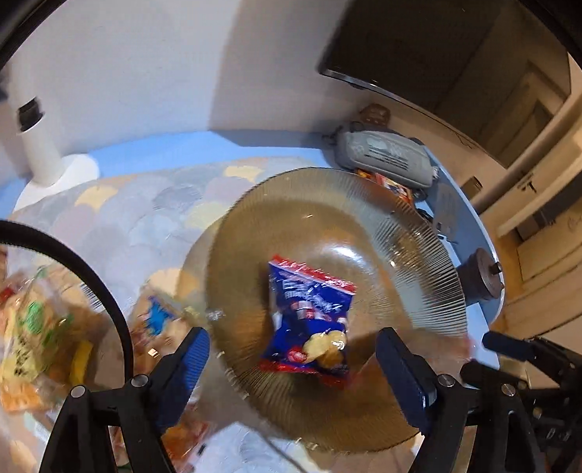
Can you tell how far the blue chip packet at 309,322 is from the camera? Don't guess: give 'N/A' if it isn't shown.
=> around 0.181 meters
Give the 3D distance separating pixel 293,307 and pixel 368,146.
=> around 0.309 meters
